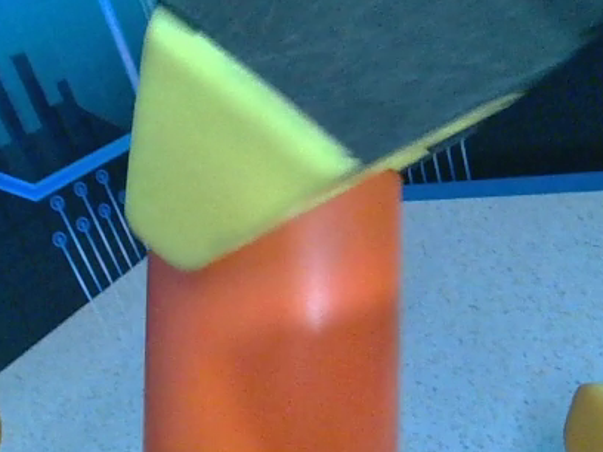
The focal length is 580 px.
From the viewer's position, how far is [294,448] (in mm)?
96

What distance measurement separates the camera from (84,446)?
1.465 feet

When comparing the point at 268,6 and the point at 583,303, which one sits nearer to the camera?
the point at 268,6

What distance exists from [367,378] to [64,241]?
0.635 metres

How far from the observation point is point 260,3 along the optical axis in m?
0.073

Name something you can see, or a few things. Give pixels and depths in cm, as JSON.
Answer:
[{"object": "bottle", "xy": [271, 396], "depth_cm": 9.8}]

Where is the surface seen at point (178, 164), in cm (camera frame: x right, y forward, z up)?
(-1.8, 8.2, 0.9)

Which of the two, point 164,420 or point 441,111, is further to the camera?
point 164,420

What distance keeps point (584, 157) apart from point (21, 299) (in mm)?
629

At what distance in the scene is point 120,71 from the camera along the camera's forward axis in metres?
0.738

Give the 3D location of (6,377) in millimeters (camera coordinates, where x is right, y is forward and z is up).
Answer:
(-304, 580, -156)

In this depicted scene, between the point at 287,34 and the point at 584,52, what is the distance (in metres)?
0.597

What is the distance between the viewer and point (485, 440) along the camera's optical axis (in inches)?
13.69

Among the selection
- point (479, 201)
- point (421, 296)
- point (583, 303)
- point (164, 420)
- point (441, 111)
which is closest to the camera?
point (441, 111)

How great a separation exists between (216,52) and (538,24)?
0.040 meters

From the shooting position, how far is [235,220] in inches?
3.26

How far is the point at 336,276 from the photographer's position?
0.322 feet

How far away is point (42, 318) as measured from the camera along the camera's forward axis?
25.05 inches
